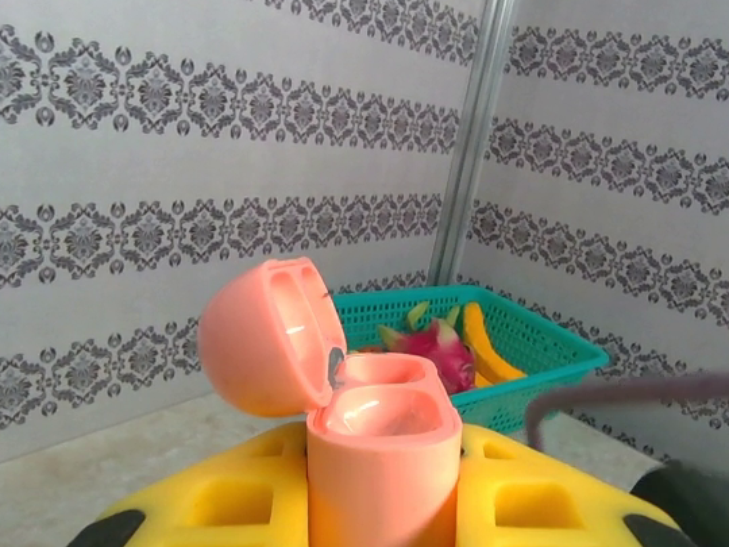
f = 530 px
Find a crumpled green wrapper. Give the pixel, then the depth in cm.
Not in frame.
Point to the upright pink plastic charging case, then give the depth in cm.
column 375, row 422, 8.0 centimetres
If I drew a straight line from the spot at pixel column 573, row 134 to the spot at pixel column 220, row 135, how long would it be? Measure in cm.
49.6 centimetres.
